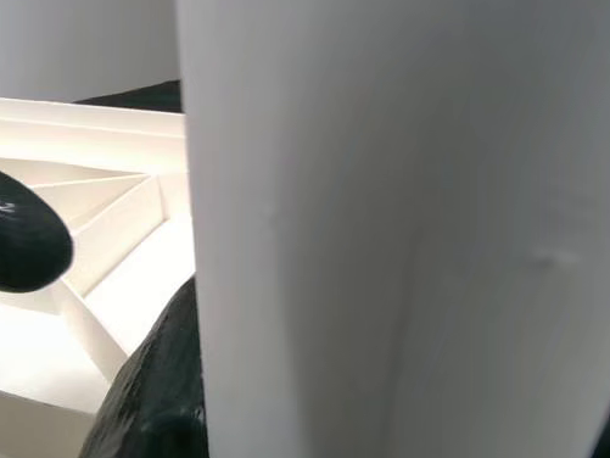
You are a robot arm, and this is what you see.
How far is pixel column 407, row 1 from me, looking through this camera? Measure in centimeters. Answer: 4.3 centimeters
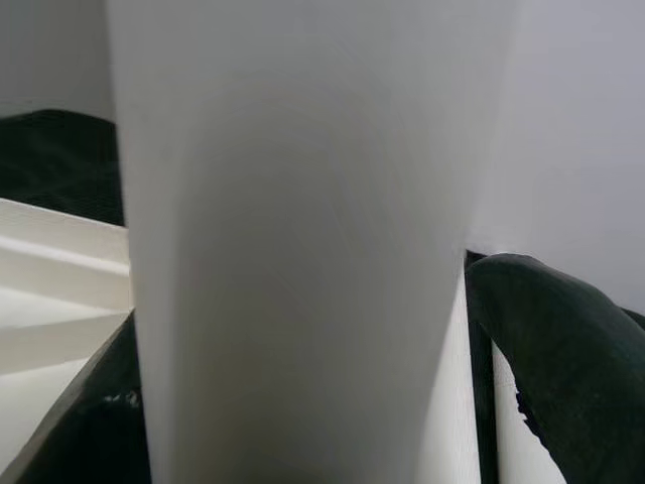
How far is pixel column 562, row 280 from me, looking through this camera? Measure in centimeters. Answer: 8.7 centimeters
